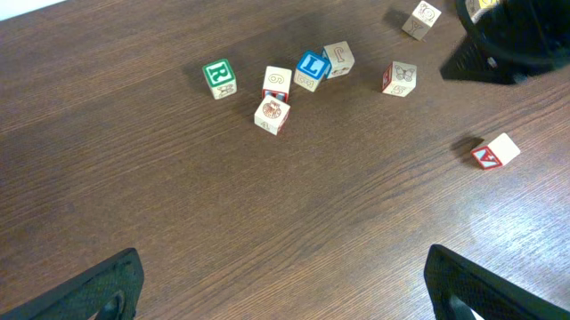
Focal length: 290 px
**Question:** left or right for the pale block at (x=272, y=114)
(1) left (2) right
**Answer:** (1) left

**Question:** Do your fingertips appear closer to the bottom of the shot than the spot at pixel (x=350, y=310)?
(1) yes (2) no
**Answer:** (2) no

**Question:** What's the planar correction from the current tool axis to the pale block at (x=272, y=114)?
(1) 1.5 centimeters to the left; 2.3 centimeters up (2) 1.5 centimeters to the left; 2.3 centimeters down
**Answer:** (2) 1.5 centimeters to the left; 2.3 centimeters down

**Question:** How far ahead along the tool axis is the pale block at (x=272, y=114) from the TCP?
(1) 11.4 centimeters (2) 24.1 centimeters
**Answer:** (2) 24.1 centimeters

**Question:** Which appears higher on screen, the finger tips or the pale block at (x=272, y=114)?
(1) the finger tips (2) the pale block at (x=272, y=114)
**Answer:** (2) the pale block at (x=272, y=114)

